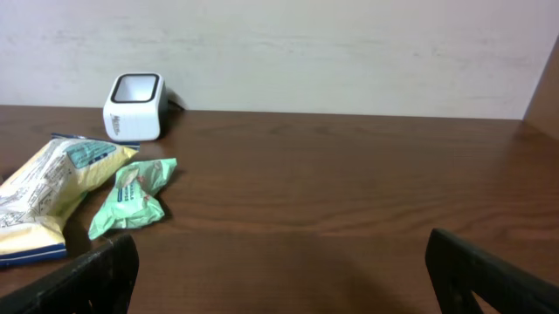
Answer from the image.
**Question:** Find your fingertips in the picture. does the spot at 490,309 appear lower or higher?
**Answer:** Lower.

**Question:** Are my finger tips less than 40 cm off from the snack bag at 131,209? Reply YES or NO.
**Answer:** YES.

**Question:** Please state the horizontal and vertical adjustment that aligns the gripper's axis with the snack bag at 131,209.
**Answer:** Left by 15.7 cm, down by 10.7 cm.

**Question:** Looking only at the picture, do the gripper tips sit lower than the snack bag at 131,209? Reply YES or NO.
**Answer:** YES.

